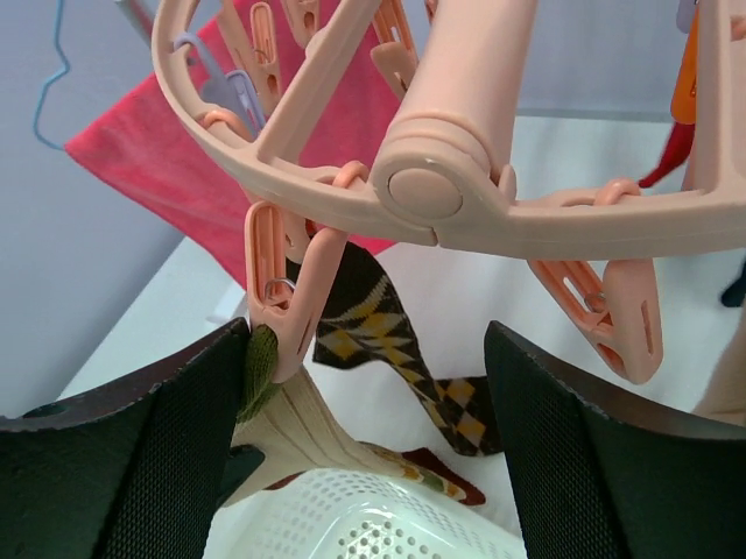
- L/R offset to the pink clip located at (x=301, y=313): 2 centimetres left
